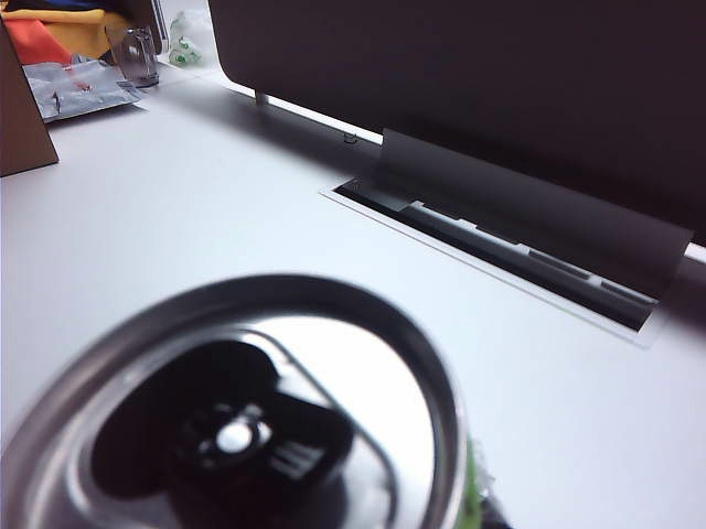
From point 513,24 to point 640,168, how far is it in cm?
18.4

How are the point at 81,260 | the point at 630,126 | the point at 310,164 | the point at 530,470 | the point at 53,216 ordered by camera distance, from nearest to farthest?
the point at 530,470, the point at 630,126, the point at 81,260, the point at 53,216, the point at 310,164

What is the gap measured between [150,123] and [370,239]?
485mm

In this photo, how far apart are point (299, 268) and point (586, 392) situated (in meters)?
0.28

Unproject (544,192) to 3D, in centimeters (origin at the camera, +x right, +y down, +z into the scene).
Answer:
(19.3, -7.4, 52.5)

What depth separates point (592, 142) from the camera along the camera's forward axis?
493mm

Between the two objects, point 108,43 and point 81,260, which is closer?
point 81,260

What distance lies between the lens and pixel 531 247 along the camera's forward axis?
1.722 feet

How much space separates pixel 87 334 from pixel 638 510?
43.3cm

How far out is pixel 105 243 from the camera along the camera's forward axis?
21.42 inches

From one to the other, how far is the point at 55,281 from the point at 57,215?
5.39 inches

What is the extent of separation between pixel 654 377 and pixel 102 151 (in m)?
0.73

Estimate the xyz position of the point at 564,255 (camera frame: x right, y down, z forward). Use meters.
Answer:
(0.209, -0.008, 0.513)

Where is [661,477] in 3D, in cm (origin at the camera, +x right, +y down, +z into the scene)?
(19.5, 13.9, 32.5)

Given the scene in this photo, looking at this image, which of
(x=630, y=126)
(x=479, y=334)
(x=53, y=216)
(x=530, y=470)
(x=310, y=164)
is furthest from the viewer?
(x=310, y=164)

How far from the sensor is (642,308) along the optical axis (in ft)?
1.47

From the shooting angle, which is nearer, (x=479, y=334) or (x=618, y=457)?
(x=618, y=457)

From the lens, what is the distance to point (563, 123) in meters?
0.50

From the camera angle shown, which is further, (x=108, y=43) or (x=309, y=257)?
(x=108, y=43)

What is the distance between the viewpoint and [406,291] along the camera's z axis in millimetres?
474

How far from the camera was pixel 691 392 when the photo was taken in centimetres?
37.8

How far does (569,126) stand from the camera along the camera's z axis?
1.644 feet

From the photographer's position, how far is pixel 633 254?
0.49 m
